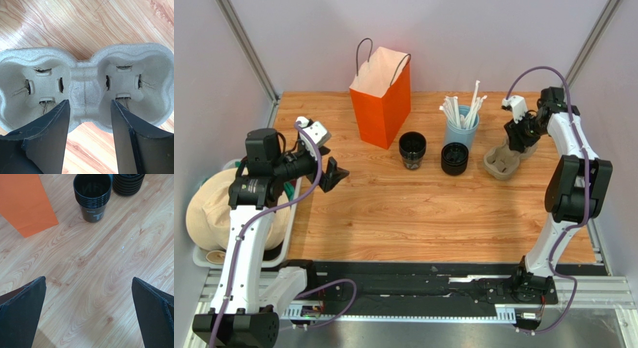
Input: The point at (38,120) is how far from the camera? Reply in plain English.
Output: Roughly 97 mm.
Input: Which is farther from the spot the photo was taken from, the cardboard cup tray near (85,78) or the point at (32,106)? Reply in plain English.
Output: I think the point at (32,106).
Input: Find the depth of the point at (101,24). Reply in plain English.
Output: Looks like 218 mm.
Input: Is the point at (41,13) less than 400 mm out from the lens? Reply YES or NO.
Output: YES
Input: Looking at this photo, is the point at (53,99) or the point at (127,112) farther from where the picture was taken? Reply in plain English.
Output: The point at (53,99) lies farther out.
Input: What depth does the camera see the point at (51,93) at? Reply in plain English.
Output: It's about 219 mm away.
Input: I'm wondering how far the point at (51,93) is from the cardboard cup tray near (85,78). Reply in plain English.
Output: ~73 mm
